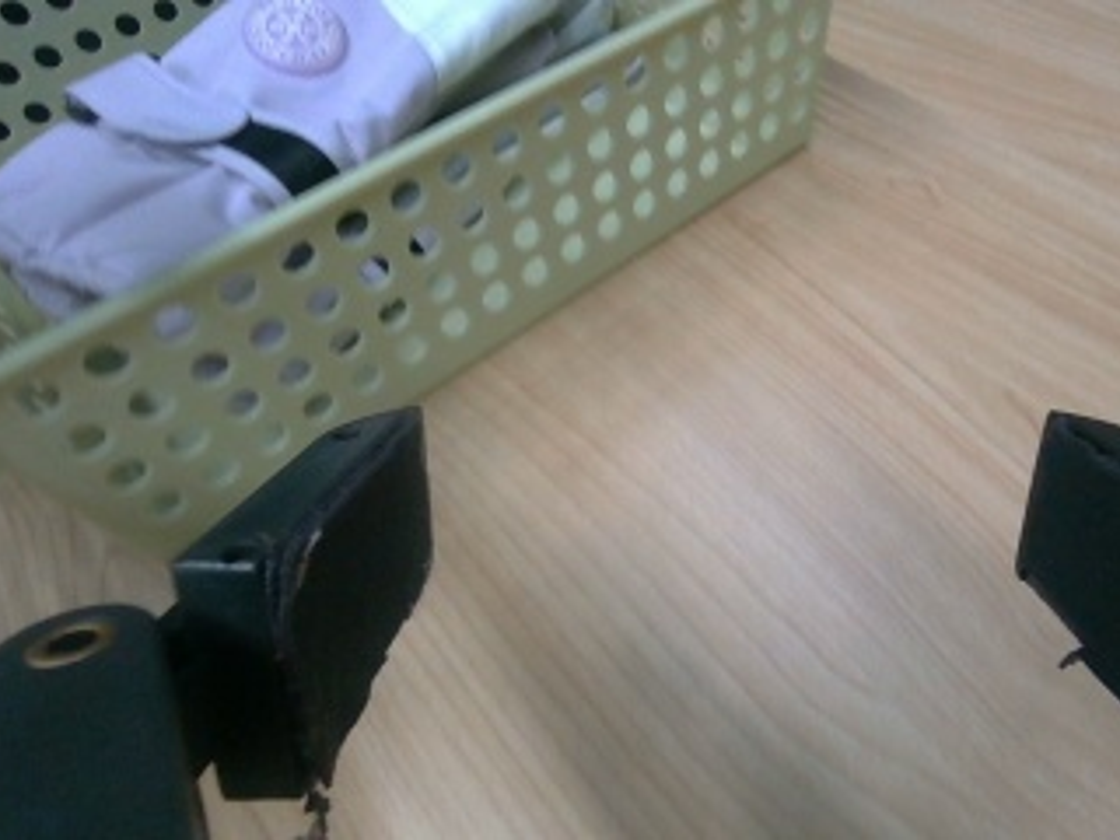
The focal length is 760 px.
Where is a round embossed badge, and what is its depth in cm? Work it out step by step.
Location: (292, 43)
Endpoints: (246, 36), (344, 36)
Apparent size = 344 − 246 = 98 px
Actual size ≈ 3.0 cm
Distance from the camera = focal length × actual size / apparent size = 760 × 3.0 / 98 = 23.3 cm
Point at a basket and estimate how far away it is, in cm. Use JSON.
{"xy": [148, 404], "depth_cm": 17.7}
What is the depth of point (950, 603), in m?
0.189
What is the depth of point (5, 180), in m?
0.202
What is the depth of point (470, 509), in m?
0.214
